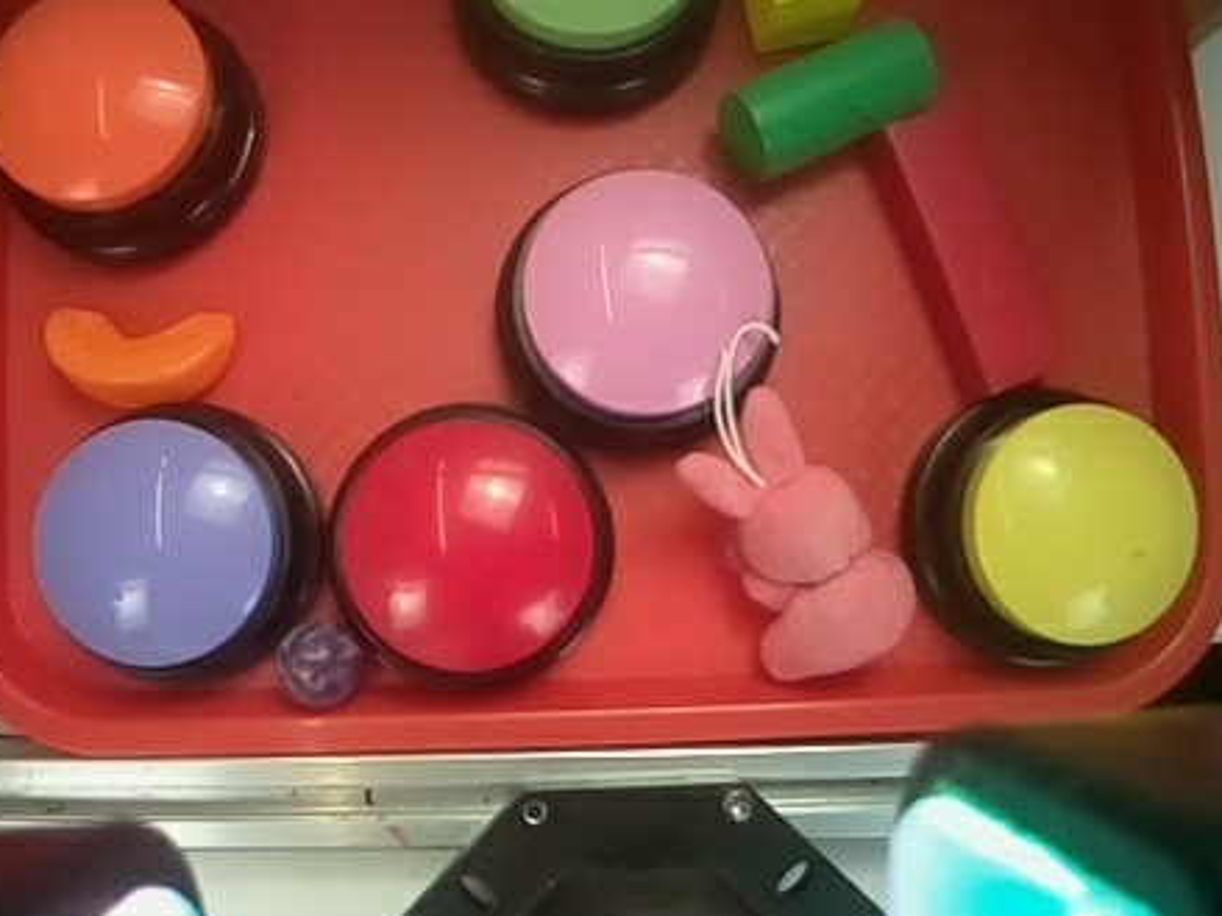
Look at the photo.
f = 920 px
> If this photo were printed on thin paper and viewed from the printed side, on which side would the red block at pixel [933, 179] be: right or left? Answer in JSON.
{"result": "right"}
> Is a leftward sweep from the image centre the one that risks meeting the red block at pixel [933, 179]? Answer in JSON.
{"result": "no"}
